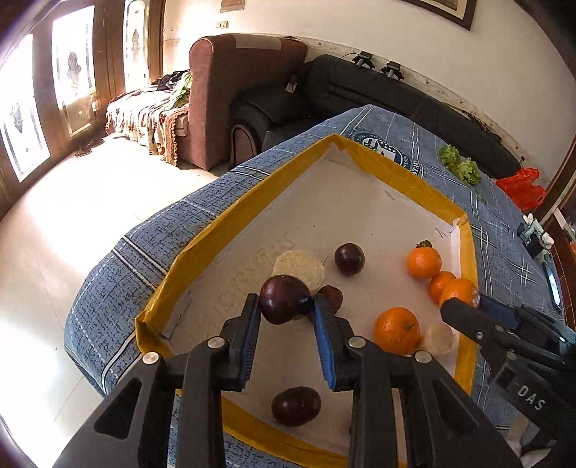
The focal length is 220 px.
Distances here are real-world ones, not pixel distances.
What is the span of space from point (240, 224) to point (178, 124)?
1.387 metres

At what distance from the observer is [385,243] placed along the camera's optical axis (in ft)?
0.711

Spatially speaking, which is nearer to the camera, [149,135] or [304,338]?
[304,338]

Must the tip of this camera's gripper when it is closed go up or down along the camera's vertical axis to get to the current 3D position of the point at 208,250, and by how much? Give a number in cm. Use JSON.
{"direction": "up", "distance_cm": 2.9}

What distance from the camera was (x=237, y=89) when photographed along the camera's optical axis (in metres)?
1.043

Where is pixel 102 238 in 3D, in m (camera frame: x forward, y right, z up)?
(0.944, -1.056, 0.022)

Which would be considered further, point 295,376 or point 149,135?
point 149,135

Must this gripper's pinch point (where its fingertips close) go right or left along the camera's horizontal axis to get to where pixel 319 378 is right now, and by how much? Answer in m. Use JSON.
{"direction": "right", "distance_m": 0.022}

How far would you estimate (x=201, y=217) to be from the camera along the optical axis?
186mm

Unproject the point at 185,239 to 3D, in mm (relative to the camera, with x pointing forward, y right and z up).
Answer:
(169, -84, 3)

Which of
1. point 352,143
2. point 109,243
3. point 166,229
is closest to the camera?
point 166,229

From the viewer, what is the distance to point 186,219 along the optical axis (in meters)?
0.181

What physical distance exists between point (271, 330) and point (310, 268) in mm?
51

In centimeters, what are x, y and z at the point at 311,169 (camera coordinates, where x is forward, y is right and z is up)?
(25.8, 3.0, 8.8)

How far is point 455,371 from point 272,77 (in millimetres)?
1602

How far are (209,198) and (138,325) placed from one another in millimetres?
143

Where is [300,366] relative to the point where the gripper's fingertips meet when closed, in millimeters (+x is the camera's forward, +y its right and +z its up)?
(1, 9, -49)

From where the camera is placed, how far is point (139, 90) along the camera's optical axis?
4.934 ft

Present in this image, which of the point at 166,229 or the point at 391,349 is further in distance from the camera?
the point at 166,229

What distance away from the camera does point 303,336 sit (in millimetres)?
146

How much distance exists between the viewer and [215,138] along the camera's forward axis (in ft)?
3.965

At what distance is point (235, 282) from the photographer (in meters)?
0.160

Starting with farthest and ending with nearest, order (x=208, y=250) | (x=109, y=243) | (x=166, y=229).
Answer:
(x=109, y=243)
(x=166, y=229)
(x=208, y=250)

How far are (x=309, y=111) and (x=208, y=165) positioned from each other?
761mm

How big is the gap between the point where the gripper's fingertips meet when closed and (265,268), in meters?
0.047

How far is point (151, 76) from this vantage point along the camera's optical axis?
1.837 meters

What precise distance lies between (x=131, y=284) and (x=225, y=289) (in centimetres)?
7.5
